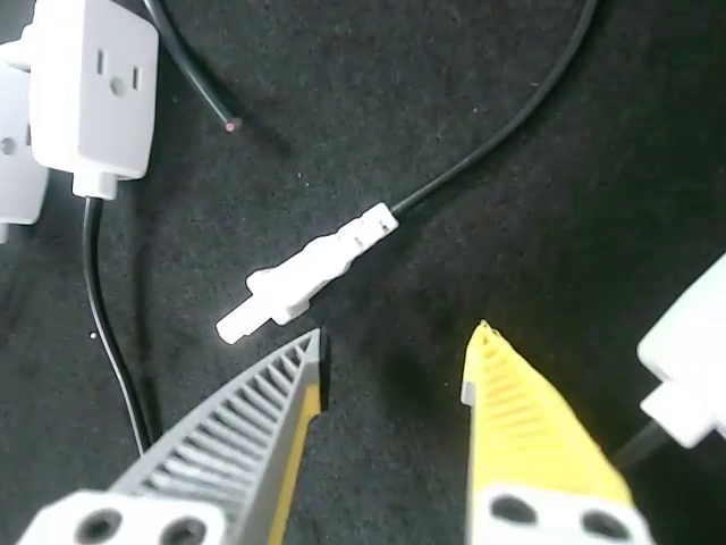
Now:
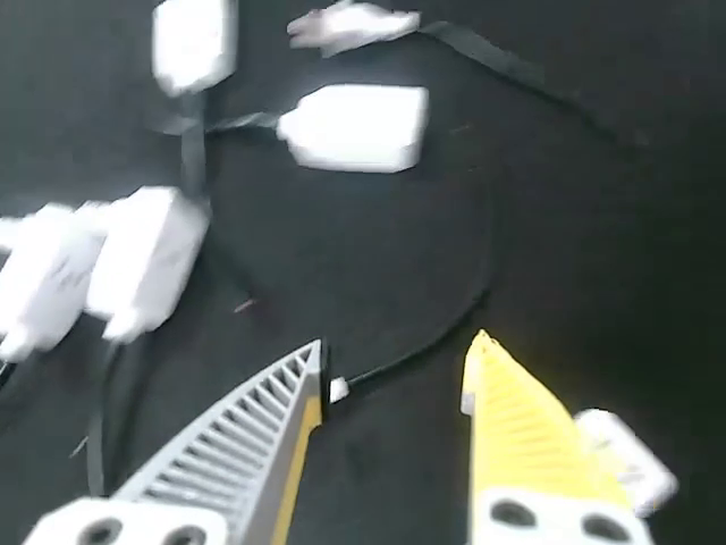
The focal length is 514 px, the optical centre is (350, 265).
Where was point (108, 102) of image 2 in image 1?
out of view
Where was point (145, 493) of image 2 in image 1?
on the gripper
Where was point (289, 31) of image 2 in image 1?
out of view
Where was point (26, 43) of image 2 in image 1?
out of view
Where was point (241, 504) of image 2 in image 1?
on the gripper
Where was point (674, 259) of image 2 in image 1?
out of view
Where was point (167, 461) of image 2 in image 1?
on the gripper
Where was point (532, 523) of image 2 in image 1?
on the gripper
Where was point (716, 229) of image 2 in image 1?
out of view
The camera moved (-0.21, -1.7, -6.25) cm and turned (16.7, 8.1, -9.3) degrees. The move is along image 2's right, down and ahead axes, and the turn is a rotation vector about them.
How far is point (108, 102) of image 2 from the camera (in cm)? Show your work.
Match in image 1: out of view, so can't triangulate
Estimated depth ≈ 27.1 cm
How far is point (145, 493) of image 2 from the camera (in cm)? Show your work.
Match in image 1: it moves with the camera, so can't triangulate
Estimated depth ≈ 7.8 cm
